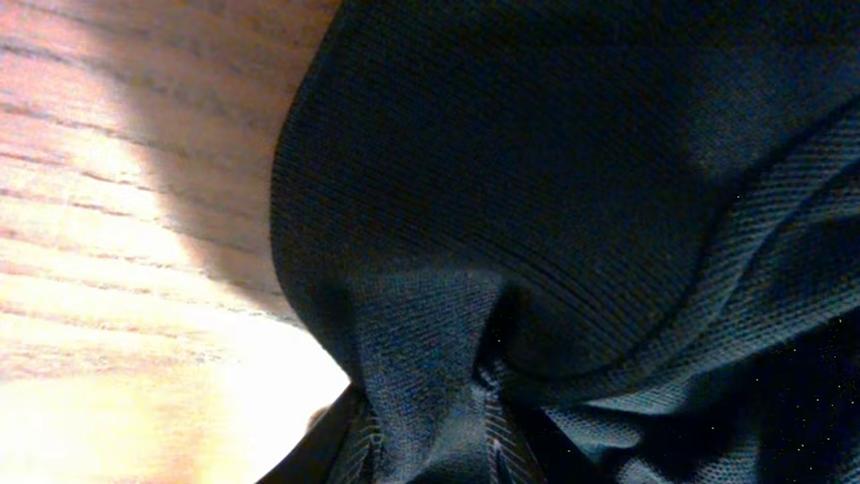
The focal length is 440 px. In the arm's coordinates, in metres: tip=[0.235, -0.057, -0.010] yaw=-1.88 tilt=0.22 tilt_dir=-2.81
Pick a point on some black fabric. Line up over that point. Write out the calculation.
Black fabric: at (566, 179)
Spot straight below the gripper: (427, 396)
Gap right in the picture ≈ 0.020 m
Gap up in the picture ≈ 0.054 m
Picture right, in the arm's axes = (cos(yaw), sin(yaw)) = (cos(-1.88), sin(-1.88)) = (-0.304, -0.953)
Picture up, in the arm's axes = (-sin(yaw), cos(yaw)) = (0.953, -0.304)
Move = gap right × picture right + gap up × picture up = 0.020 × (-0.304, -0.953) + 0.054 × (0.953, -0.304) = (0.045, -0.035) m
New position = tip + move = (0.235, -0.057) + (0.045, -0.035) = (0.280, -0.092) m
Distance to move = √(0.045² + (-0.035)²) = 0.057 m
Already lined up (within 0.02 m)? 0.057 ≥ 0.02, so no
